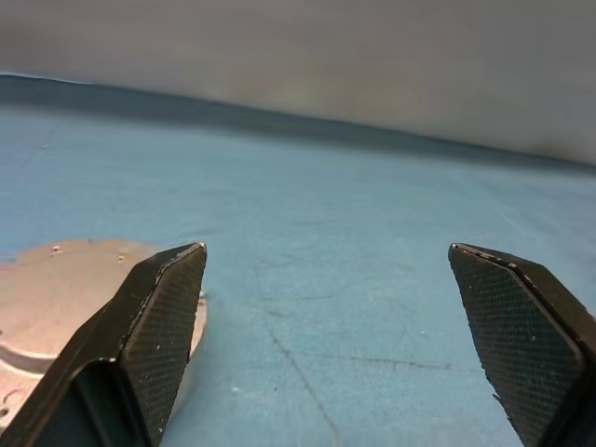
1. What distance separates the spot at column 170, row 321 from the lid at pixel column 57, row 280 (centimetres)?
Around 9.0 cm
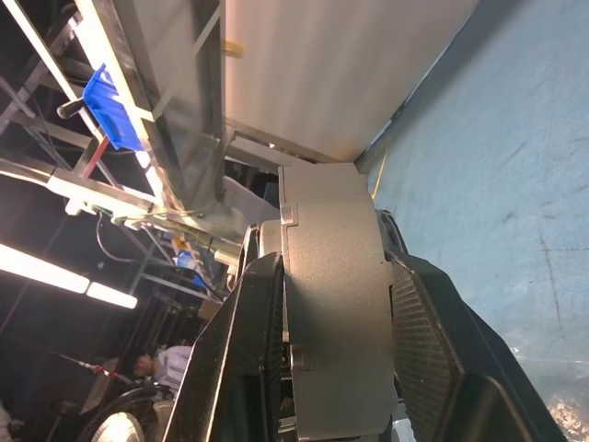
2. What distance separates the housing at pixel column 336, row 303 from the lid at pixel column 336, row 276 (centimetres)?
Around 0.6 cm
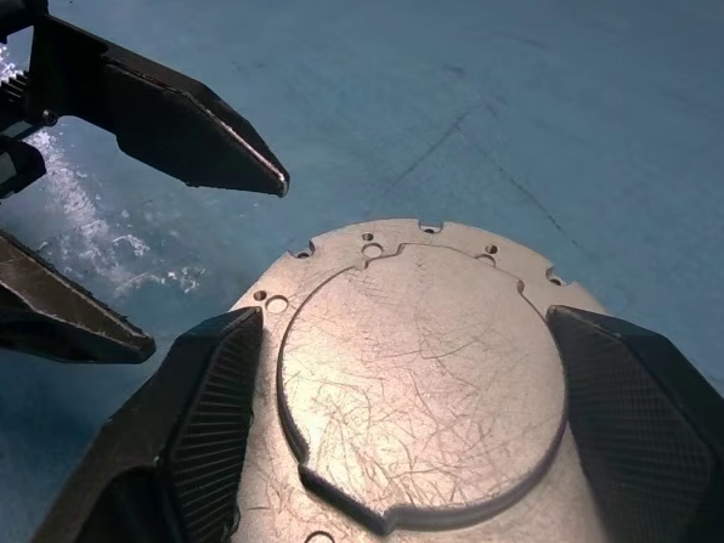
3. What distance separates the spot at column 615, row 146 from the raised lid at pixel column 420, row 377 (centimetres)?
Around 20.0 cm
